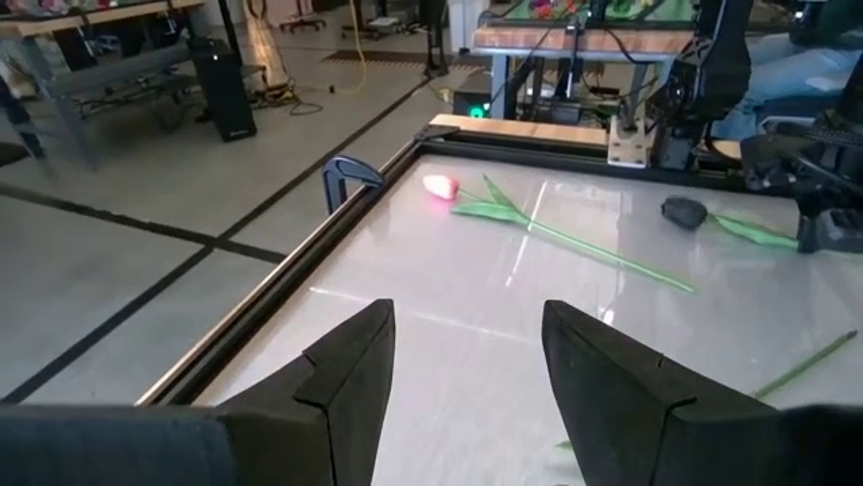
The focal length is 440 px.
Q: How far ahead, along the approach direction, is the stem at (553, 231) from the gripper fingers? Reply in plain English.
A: Measured along the approach axis, the fingertips are short of the stem at (553, 231) by 38.8 centimeters.
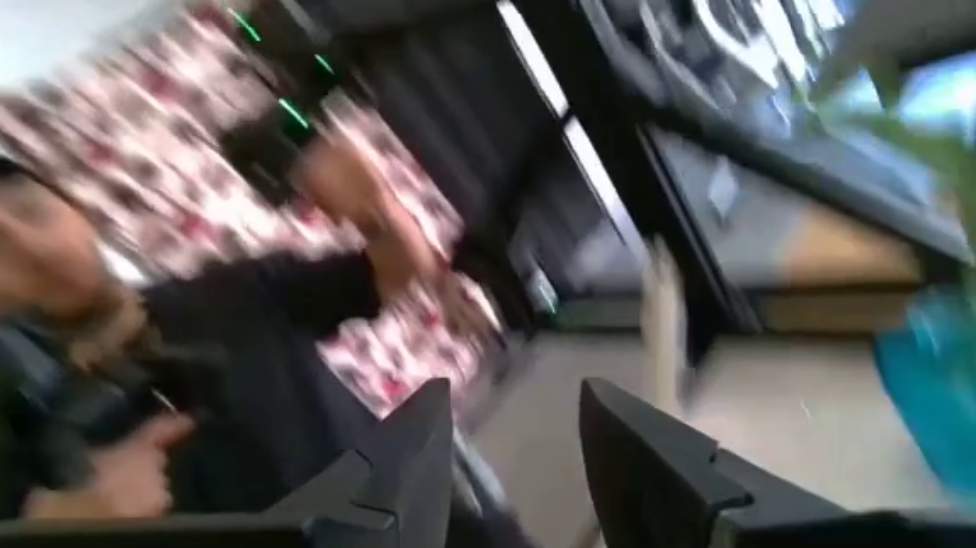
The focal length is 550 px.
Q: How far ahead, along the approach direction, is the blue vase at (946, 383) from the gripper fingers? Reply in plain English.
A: Measured along the approach axis, the fingertips are short of the blue vase at (946, 383) by 12.2 centimeters.
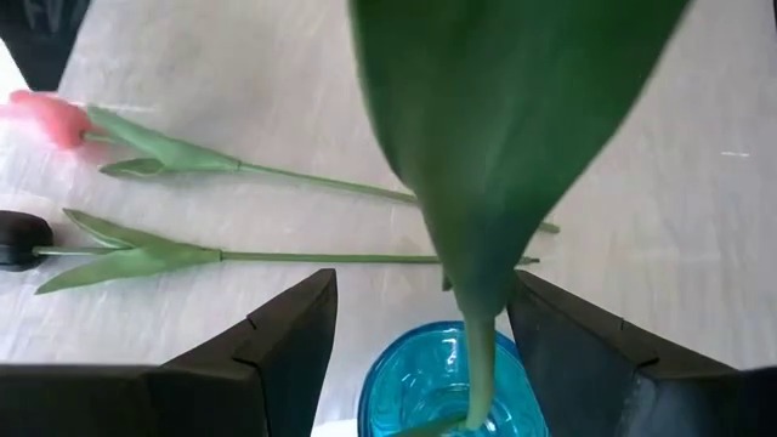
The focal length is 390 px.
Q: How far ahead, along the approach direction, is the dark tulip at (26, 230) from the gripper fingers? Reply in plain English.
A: Measured along the approach axis, the fingertips are short of the dark tulip at (26, 230) by 12.2 centimeters.
